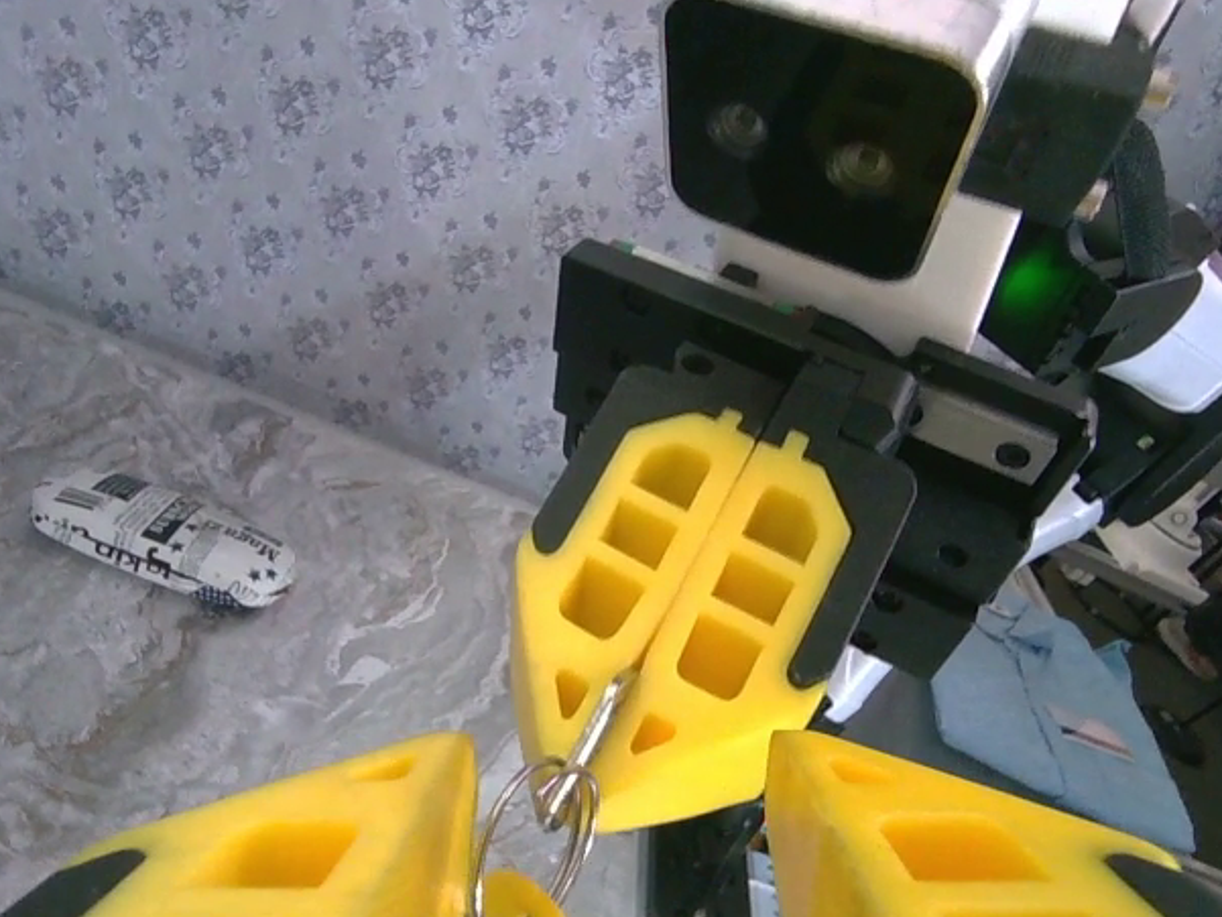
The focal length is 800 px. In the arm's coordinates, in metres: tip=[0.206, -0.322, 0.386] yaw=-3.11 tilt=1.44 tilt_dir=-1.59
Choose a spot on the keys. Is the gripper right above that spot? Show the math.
Keys: at (604, 714)
Where the gripper would land: (554, 871)
Offset right in the picture ≈ 0.002 m
Offset up in the picture ≈ 0.016 m
Picture right, in the arm's axes = (cos(yaw), sin(yaw)) = (cos(-3.11), sin(-3.11)) = (-1.000, -0.032)
Picture up, in the arm's axes = (-sin(yaw), cos(yaw)) = (0.032, -1.000)
Move = offset right · picture right + offset up · picture up = 0.002 · (-1.000, -0.032) + 0.016 · (0.032, -1.000) = (-0.001, -0.016) m
Target = tip + move = (0.206, -0.322) + (-0.001, -0.016) = (0.205, -0.338) m
Distance to move = √((-0.001)² + (-0.016)²) = 0.016 m
Lined up (within 0.02 m)? 0.016 < 0.02, so yes
